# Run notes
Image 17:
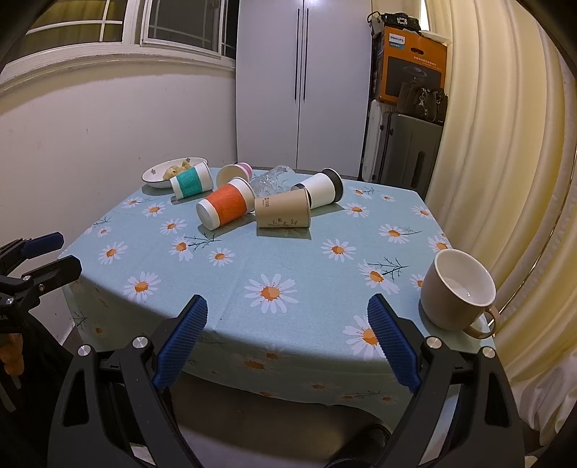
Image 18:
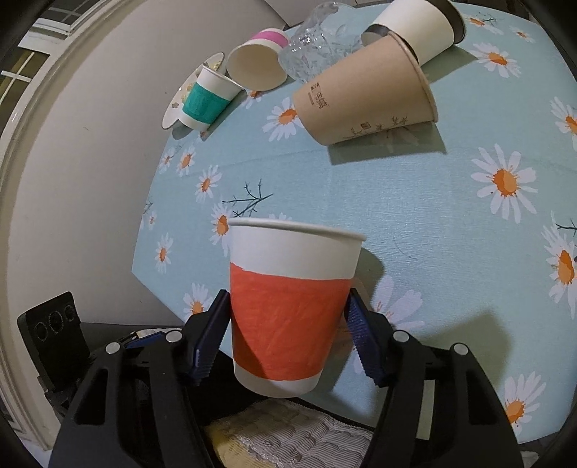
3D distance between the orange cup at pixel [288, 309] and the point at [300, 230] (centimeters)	3.4
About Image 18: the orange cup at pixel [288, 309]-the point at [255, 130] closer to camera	orange cup at pixel [288, 309]
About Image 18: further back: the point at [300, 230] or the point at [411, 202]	point at [411, 202]
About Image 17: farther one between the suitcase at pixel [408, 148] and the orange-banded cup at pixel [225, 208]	suitcase
